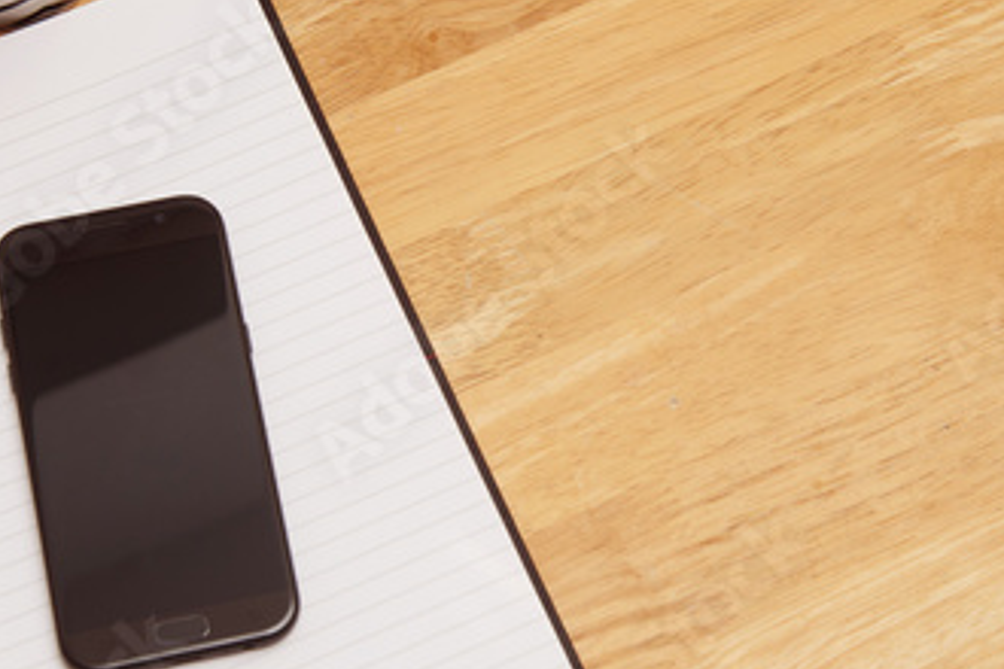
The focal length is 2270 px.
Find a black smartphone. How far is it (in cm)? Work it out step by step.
Position in the image: (141, 436)
Endpoints: (104, 211), (184, 655)
Span in pixels = √((184 − 104)² + (655 − 211)²) = 451 px
Real span ≈ 13.6 cm
Distance = focal length × real span / span in pixels = 2270 × 13.6 / 451 = 68.5 cm
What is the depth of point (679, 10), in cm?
74.9
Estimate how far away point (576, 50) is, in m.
0.74
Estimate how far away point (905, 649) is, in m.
0.68
